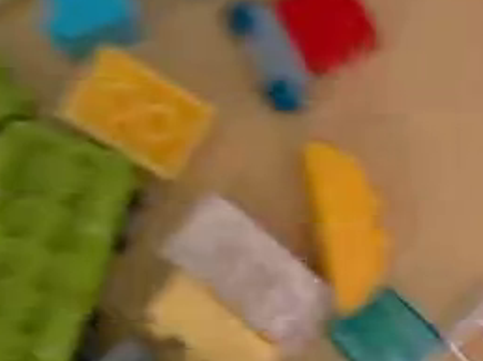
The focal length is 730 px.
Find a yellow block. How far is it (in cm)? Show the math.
Position in the image: (122, 101)
Opposite edges: (83, 79), (193, 149)
Apparent size = √((193 − 83)² + (149 − 79)²) = 130 px
Real size ≈ 4.9 cm
Depth = focal length × real size / apparent size = 730 × 4.9 / 130 = 27.5 cm
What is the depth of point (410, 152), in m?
0.309
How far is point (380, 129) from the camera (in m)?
0.308
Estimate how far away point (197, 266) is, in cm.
28.5
